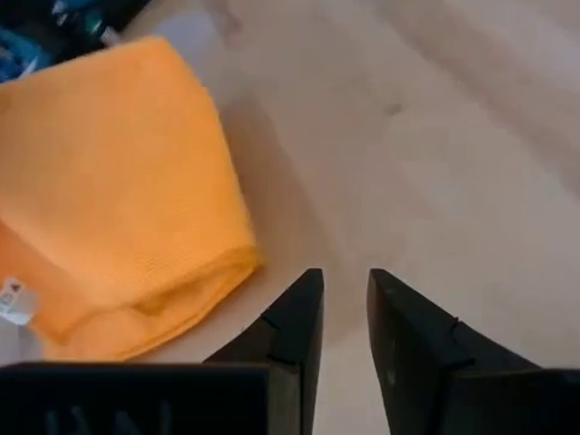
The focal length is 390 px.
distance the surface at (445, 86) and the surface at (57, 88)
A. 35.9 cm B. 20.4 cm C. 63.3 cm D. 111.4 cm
B.
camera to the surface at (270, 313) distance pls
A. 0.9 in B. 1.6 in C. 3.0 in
C.
